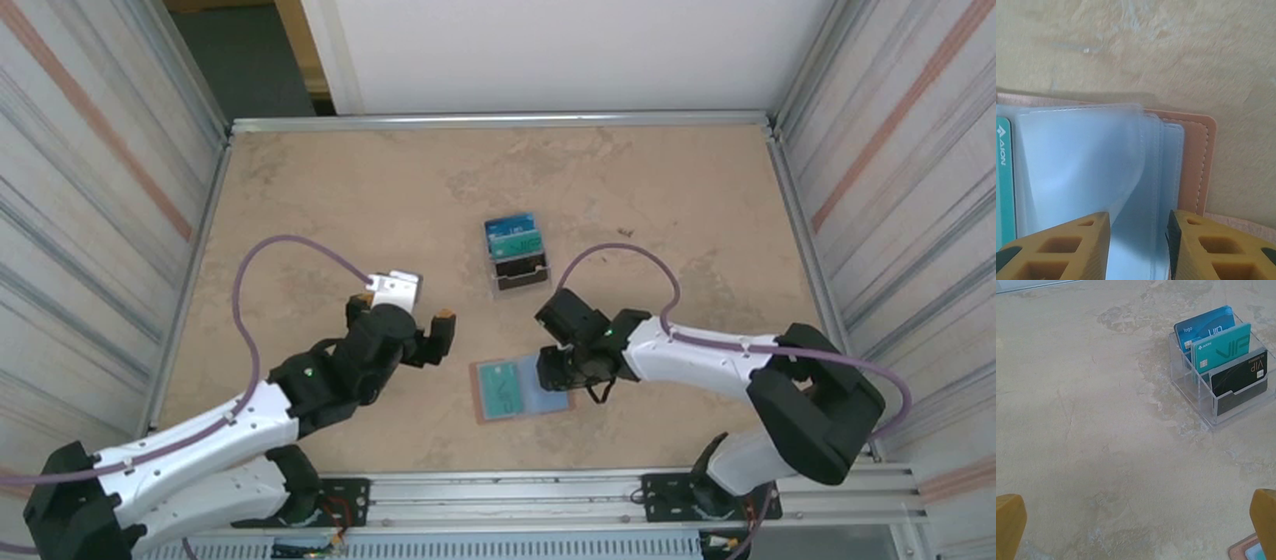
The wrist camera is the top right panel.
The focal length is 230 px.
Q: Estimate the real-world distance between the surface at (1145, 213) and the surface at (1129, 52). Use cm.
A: It comes to 6.9 centimeters.
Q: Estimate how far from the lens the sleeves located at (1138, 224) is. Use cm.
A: About 10.3 centimeters.
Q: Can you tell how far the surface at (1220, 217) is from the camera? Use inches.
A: Looks like 3.8 inches.
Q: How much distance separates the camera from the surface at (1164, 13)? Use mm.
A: Roughly 88 millimeters.
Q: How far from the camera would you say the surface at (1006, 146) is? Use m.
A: About 0.111 meters.
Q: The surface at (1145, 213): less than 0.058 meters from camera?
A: no
